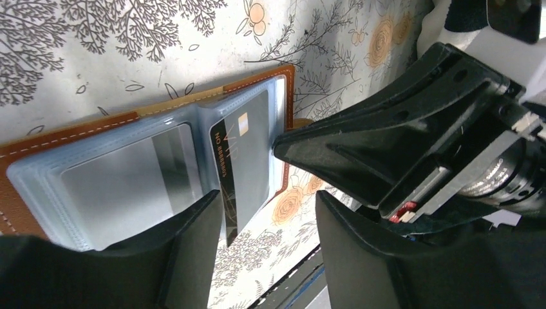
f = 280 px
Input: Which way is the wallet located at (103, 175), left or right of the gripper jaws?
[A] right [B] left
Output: [B] left
